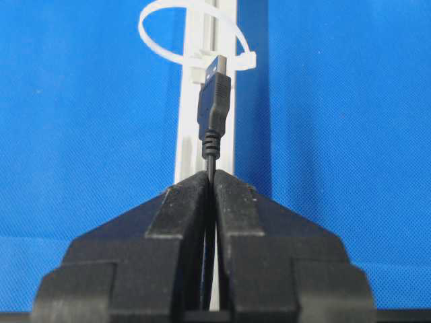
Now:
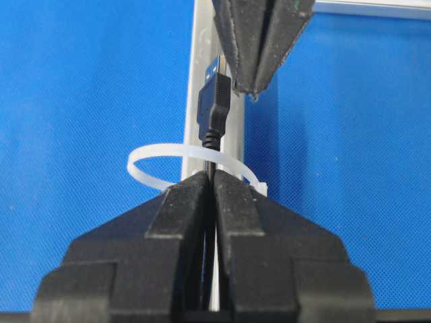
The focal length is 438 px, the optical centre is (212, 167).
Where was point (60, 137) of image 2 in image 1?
[78, 36]
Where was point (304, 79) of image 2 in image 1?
out of view
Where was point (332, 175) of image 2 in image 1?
[315, 65]
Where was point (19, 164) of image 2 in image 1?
[44, 57]
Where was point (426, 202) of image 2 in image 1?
[397, 87]
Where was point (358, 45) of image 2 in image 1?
out of view
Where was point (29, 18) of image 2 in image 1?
out of view
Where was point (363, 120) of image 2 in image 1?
[344, 22]
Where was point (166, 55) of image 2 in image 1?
out of view
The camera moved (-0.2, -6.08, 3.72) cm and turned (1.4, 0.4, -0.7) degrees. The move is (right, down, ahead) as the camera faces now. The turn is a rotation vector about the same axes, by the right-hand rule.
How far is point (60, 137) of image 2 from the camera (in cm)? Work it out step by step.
In image 1: (78, 36)
Lens distortion: small
Corrected for the turn = (78, 36) rotated by (-1.4, -0.4, 0.7) degrees = (77, 46)
Shift in y = 46 − 137 = -91 px
Pixels from centre = 46 − 167 = -121 px
Depth = (focal length × move down − pixels from centre × move ahead) / shift = (438 × (-6.08) − (-121) × 3.72) / (-91) = (-2663.04 − (-450.12)) / (-91) = -2212.92 / (-91) = 24.3 cm
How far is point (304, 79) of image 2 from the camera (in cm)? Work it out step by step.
In image 1: out of view, so can't triangulate
Estimated depth ≈ 26.2 cm
